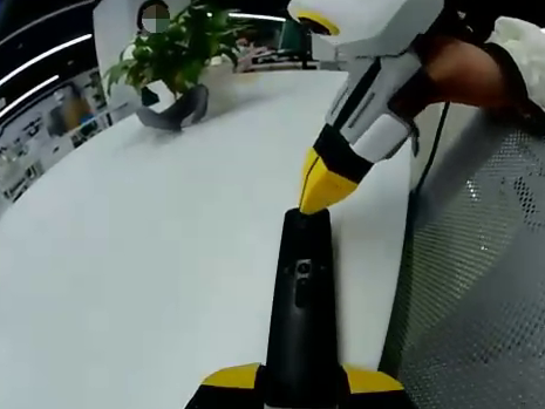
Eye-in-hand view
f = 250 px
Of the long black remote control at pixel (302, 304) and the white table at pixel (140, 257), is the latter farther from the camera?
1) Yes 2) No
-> 1) Yes
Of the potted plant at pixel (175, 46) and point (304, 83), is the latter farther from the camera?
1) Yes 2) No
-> 1) Yes
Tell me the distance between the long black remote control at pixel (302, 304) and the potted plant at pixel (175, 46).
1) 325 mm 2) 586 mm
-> 2) 586 mm
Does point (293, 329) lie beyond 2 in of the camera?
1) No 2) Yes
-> 2) Yes
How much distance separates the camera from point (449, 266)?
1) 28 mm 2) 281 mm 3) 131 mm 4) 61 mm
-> 3) 131 mm
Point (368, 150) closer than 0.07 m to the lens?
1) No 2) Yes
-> 1) No
